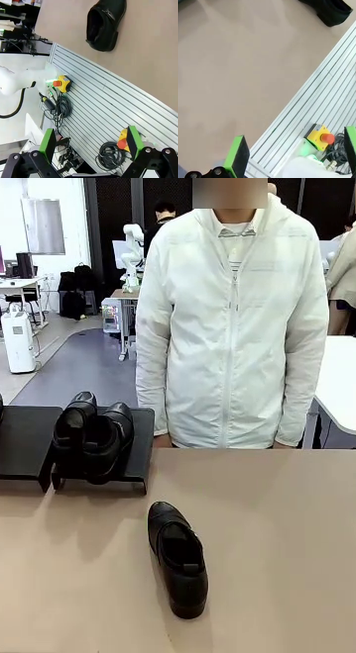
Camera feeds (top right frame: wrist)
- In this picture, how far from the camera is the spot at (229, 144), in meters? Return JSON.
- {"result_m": 0.407}
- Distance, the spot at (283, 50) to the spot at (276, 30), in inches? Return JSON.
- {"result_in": 2.4}
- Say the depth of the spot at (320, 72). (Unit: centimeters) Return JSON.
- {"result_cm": 71.1}
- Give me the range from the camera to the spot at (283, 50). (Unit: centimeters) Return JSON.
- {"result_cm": 48.6}
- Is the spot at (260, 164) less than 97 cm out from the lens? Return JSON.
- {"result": true}
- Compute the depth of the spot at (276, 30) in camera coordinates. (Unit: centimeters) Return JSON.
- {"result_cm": 48.1}
